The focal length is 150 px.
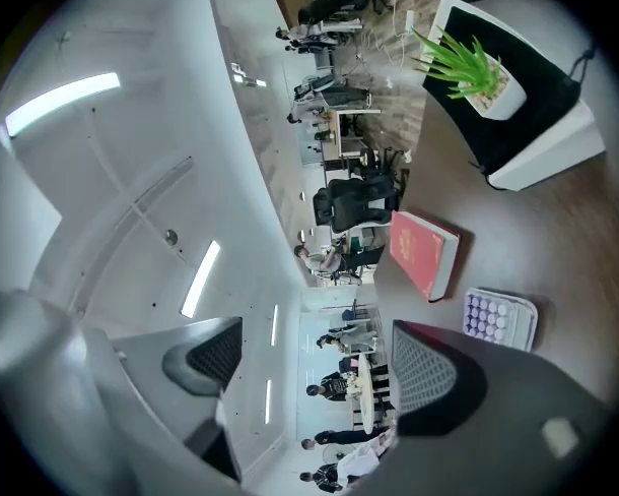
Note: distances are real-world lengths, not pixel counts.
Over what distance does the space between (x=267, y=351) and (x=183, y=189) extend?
5497mm

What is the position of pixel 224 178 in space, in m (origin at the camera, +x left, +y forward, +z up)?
(1.644, 2.619, 1.342)

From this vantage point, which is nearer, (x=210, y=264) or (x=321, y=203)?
(x=321, y=203)

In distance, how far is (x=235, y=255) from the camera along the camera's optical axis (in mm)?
4123

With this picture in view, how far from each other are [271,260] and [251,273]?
2.841ft

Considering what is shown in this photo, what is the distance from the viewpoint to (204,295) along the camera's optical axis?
2818 mm

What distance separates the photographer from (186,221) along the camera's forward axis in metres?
2.43

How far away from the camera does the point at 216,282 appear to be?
3.24m

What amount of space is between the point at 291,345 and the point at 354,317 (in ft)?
7.74

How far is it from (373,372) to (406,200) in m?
2.01

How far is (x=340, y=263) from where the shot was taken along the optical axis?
2340 millimetres

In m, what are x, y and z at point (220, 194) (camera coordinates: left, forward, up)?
(1.871, 2.893, 1.119)

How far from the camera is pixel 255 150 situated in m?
2.31

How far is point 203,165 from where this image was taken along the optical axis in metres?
2.36

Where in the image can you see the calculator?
[499, 318]

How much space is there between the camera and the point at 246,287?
4.47m

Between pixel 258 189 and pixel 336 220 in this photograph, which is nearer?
pixel 336 220

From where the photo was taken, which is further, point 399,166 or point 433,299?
point 399,166
